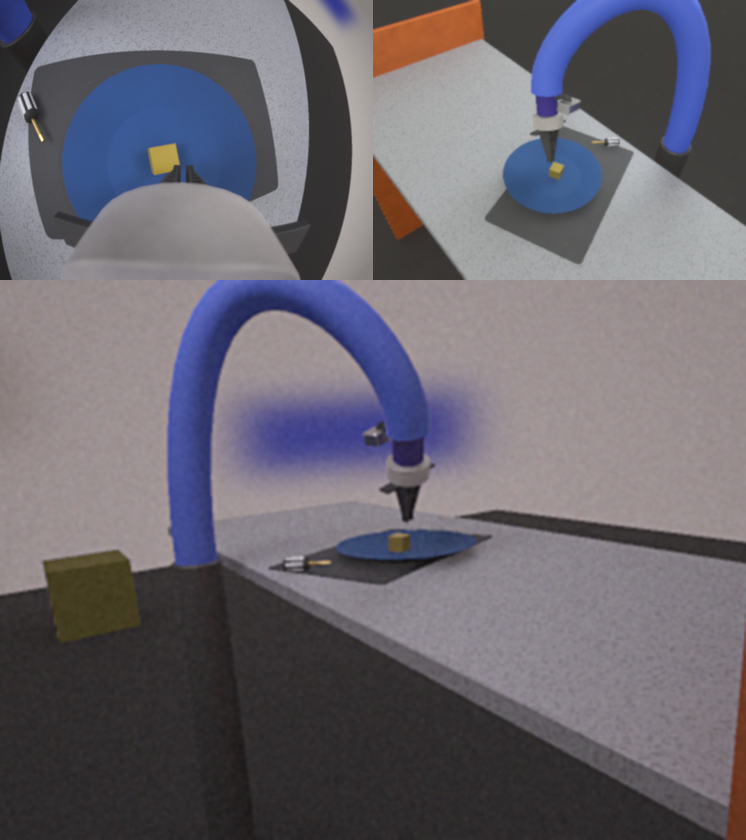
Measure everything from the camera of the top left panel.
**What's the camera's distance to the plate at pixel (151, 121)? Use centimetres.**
20.4 centimetres.

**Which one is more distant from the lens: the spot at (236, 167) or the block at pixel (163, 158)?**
The spot at (236, 167).

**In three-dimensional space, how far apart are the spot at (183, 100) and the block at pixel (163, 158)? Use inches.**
3.5 inches.

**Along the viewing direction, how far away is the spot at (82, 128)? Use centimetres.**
16.6 centimetres.

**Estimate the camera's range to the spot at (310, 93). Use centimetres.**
187.1 centimetres.

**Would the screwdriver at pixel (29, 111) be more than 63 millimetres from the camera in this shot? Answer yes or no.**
Yes.

